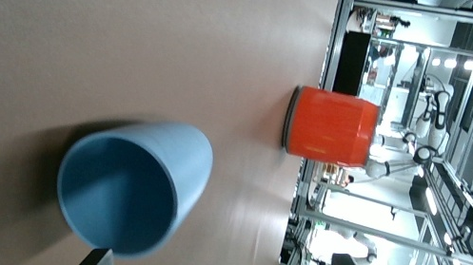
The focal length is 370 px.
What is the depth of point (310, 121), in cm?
86.2
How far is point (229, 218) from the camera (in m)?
0.623
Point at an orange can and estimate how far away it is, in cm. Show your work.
Location: (330, 126)
Edges: (322, 160), (337, 93)
Span in pixels = sqrt((337 - 322)^2 + (160 - 93)^2) = 69 px
Actual span ≈ 16.6 cm
Depth = focal length * actual span / span in pixels = 370 * 16.6 / 69 = 89.0 cm
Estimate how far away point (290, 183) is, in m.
1.274
